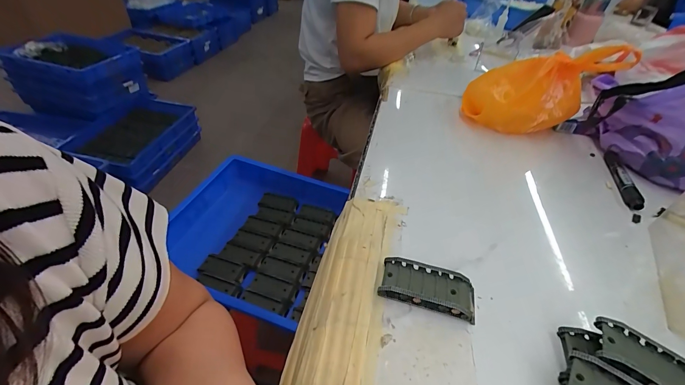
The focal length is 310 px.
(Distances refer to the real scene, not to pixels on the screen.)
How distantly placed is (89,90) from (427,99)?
155.8 centimetres

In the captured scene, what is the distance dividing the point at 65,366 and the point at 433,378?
0.258m

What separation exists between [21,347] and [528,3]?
187.0 cm

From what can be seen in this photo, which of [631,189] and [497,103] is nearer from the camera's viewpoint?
[631,189]

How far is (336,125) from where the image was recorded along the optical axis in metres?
0.936

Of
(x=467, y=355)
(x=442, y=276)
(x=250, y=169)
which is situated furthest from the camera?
(x=250, y=169)

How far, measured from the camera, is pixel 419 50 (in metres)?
0.848

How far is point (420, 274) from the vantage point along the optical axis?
331 mm

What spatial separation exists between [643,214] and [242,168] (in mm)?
792

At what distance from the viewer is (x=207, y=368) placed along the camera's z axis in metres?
0.236

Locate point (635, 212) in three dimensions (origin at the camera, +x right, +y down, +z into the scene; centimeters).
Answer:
(42.2, 2.9, 44.3)

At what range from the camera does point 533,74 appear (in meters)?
0.530

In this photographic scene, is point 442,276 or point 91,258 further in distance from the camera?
point 442,276

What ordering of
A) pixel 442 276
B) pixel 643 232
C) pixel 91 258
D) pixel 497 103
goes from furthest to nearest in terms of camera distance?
pixel 497 103
pixel 643 232
pixel 442 276
pixel 91 258

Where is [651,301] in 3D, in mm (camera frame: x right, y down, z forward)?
(339, 119, 337)

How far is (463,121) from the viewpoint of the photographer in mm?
613

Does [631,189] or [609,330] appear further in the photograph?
[631,189]

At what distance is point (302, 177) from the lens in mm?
796

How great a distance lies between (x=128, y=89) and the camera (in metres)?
1.621

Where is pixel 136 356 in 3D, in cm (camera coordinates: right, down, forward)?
(-17.9, 14.3, 26.8)

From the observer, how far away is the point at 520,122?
0.554 m

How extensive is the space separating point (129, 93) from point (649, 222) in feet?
6.706

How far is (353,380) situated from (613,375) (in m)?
0.211
